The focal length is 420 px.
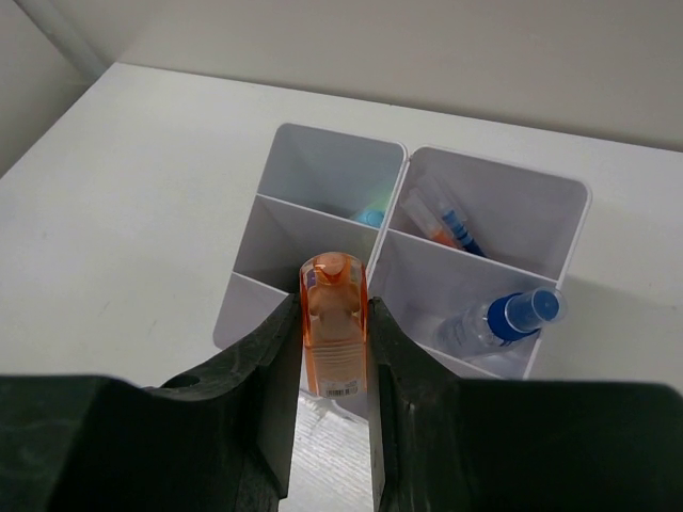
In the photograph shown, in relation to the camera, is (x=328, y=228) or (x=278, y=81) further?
(x=278, y=81)

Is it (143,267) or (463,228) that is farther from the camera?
(143,267)

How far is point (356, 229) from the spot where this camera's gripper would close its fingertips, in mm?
108

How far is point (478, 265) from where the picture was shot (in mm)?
225

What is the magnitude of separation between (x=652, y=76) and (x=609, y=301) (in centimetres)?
17.3

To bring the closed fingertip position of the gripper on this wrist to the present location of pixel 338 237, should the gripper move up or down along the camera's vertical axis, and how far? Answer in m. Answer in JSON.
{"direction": "up", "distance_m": 0.029}

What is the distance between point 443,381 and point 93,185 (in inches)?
21.76

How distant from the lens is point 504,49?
34.6 centimetres

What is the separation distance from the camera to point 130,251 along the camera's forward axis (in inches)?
17.17

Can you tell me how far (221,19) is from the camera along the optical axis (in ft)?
1.524

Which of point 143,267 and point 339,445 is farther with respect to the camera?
point 143,267

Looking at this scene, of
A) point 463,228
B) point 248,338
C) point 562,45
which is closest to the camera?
point 248,338

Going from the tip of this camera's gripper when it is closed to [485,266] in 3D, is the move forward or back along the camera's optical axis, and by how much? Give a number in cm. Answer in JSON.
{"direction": "forward", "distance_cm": 7.4}

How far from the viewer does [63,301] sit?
42.2 centimetres

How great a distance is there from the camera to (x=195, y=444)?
0.171 ft

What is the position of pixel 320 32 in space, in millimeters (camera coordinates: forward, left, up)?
(418, 30, 222)

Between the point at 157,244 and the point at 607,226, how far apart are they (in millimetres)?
418

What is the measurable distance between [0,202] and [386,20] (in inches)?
20.71

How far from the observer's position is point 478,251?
26.8cm

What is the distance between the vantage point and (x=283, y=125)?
0.279 metres

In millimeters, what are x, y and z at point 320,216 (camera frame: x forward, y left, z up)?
(260, 19, 23)

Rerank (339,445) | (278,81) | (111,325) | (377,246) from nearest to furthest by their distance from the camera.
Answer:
(377,246) → (339,445) → (111,325) → (278,81)

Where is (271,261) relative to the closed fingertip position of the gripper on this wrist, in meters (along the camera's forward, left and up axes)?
(0.165, 0.053, 0.013)

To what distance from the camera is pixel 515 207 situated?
0.796 feet

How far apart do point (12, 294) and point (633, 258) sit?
1.943 feet

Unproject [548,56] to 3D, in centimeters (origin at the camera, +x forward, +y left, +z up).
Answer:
(33.4, -15.9, 15.9)

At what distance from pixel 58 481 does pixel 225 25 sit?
0.532 metres
